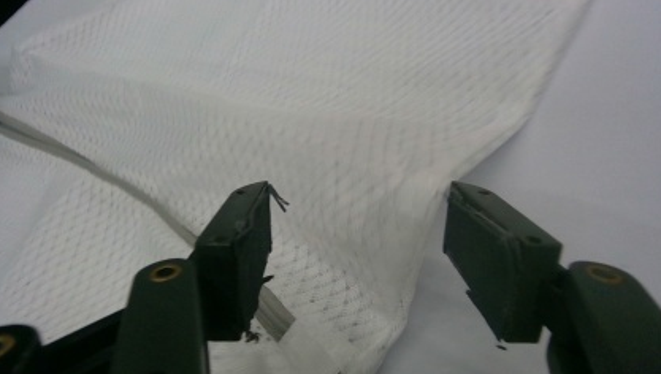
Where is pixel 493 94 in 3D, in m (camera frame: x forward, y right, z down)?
(0.176, 0.084, -0.047)

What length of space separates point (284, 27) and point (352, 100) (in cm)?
8.9

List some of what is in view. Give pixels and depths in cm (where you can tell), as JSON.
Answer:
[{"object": "grey zipper", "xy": [275, 312], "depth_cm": 15.7}, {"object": "mesh laundry bag", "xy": [311, 118]}]

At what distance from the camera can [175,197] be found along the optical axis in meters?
0.203

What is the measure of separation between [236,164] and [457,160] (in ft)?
0.392

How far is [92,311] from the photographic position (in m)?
0.186

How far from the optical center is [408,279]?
0.135 metres

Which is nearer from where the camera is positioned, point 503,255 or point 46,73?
point 503,255

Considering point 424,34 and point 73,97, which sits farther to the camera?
point 73,97

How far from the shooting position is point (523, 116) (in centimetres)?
16.7

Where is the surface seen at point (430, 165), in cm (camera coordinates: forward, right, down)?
(15.8, 4.6, -1.0)

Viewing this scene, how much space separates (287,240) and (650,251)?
150mm

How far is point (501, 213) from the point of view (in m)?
0.080

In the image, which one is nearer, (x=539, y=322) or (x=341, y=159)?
(x=539, y=322)

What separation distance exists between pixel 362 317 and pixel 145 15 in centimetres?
31.7

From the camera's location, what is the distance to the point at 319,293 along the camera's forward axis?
0.503 ft

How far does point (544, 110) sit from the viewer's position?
6.55 inches

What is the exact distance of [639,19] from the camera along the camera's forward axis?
0.171 meters
